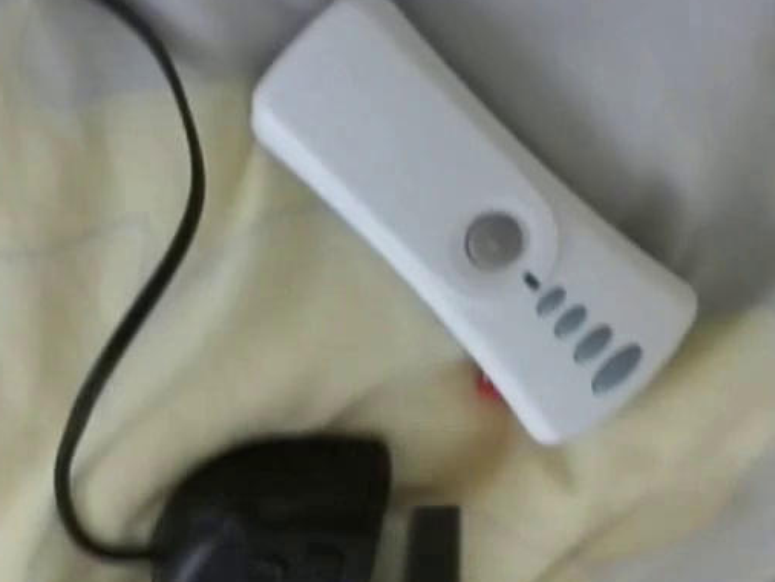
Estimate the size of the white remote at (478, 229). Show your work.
Physical size ≈ 12.8 cm
Endpoints: (292, 43), (639, 390)
Apparent size = sqrt((639 - 292)^2 + (390 - 43)^2) = 491 px
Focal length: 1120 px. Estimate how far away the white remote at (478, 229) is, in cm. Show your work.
Distance from the camera = focal length * physical size / apparent size = 1120 * 12.8 / 491 = 29.2 cm
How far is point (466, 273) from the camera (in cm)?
28.7
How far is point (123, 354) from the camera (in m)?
0.319
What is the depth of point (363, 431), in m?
0.342
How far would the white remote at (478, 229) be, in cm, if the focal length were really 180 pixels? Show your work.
Distance from the camera = focal length * physical size / apparent size = 180 * 12.8 / 491 = 4.7 cm
